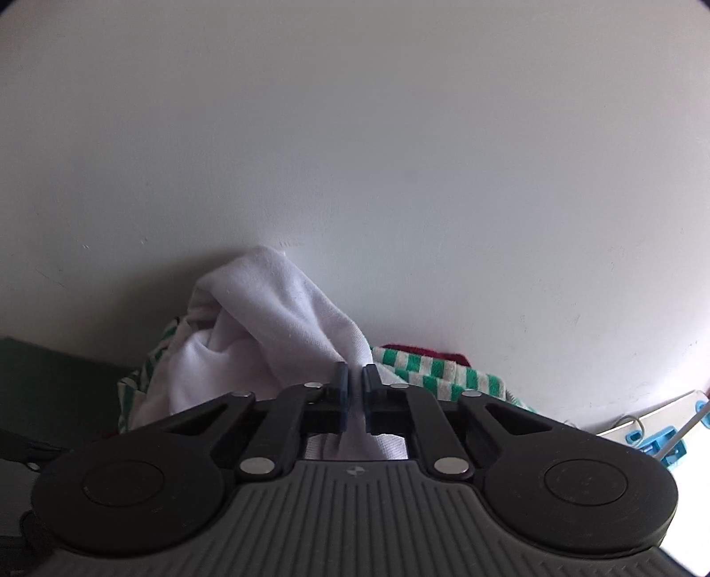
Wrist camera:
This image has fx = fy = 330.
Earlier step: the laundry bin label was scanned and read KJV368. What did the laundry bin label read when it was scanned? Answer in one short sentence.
The laundry bin label read KJV368.
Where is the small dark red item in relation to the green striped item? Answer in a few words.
Just behind the green striped item
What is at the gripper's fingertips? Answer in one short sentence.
A piece of white fabric is at the gripper's fingertips.
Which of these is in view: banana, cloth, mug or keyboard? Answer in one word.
Cloth
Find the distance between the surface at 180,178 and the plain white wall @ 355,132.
approx 155 millimeters
